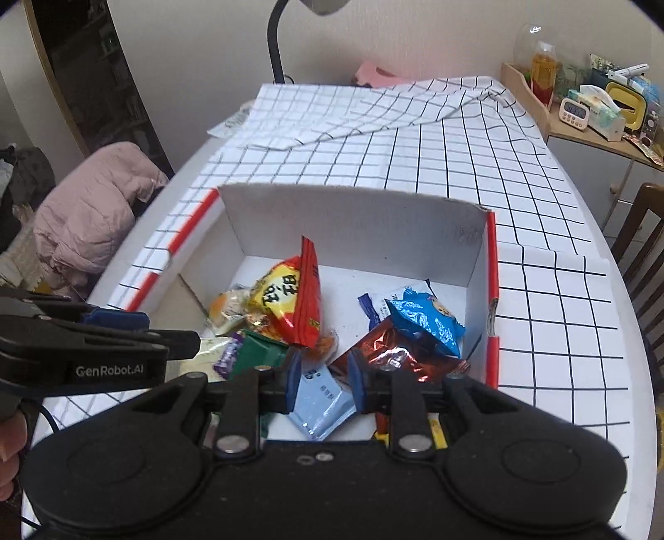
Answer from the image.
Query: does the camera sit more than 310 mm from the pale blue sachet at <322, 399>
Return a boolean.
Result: False
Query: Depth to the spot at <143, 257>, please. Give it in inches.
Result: That's 17 in.
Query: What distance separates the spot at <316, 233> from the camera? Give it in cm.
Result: About 32 cm.
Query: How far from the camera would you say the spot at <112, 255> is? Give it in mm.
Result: Somewhere near 791 mm.
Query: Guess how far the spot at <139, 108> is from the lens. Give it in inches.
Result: I'd estimate 89 in.
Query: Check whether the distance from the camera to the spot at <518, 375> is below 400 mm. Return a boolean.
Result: True
